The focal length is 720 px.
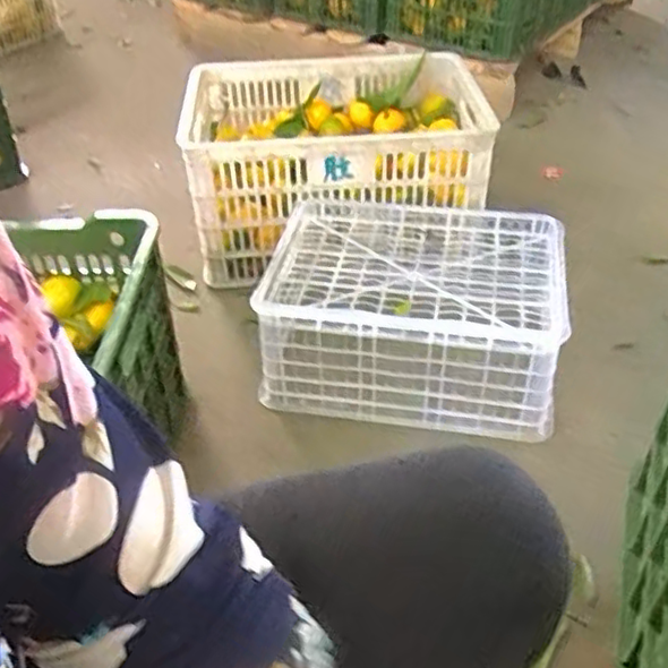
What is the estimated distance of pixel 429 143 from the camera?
1.108 meters

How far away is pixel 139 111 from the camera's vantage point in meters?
2.266

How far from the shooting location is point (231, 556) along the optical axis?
329 millimetres

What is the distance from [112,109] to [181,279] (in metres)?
1.278

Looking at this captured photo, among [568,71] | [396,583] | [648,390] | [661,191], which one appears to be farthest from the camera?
[568,71]

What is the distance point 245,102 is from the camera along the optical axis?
1.374 m

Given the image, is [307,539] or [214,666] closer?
[214,666]

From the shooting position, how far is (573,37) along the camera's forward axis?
2.107 meters

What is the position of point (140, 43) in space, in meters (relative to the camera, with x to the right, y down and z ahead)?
(-0.600, -0.903, 2.227)

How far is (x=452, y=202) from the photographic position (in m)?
1.186

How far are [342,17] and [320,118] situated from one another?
65.4 cm

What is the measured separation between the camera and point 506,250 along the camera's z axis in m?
1.071

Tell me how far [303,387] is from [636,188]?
95.2cm

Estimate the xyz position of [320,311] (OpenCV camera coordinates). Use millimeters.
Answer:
(-17, -29, 940)

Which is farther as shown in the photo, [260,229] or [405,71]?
[405,71]

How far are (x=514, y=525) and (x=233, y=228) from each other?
2.997 feet

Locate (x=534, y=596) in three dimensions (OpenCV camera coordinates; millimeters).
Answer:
(99, 129, 352)

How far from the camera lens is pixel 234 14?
6.650ft

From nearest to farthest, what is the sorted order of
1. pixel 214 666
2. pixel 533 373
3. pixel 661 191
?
pixel 214 666
pixel 533 373
pixel 661 191

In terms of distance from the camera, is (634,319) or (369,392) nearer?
(369,392)

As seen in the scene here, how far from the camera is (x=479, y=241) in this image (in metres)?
1.097

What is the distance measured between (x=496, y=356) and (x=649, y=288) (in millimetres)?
536

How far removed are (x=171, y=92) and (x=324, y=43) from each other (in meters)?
0.580
